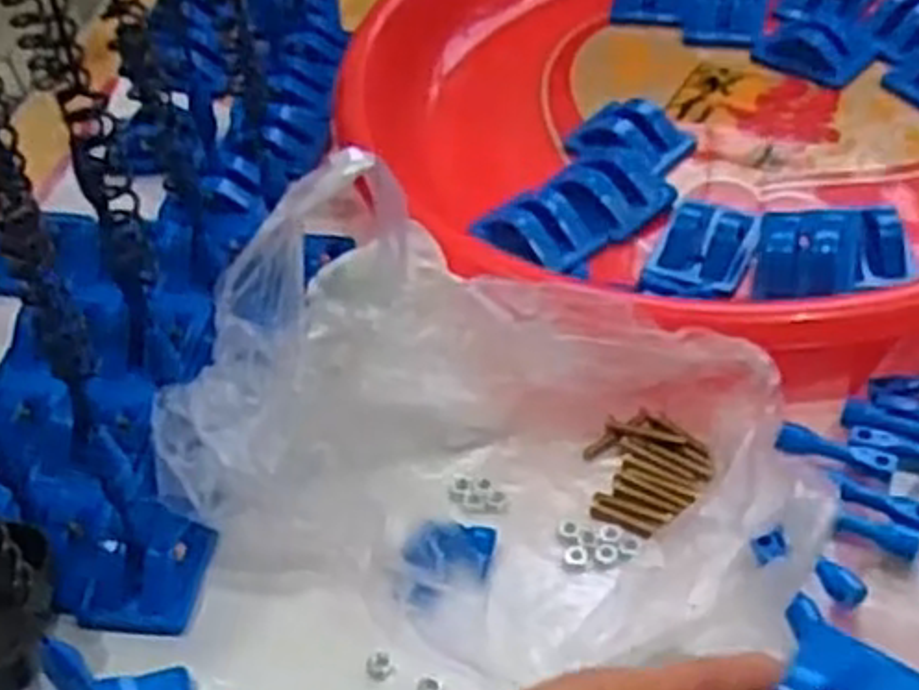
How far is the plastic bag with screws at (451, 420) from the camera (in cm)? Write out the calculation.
Edges: (215, 300), (797, 591)
True span ≈ 19.0 cm
Apparent span = √((797 - 215)² + (591 - 300)²) = 651 px
Focal length ≈ 1260 px
Distance from the camera = focal length · true span / apparent span = 1260 · 19.0 / 651 = 36.8 cm
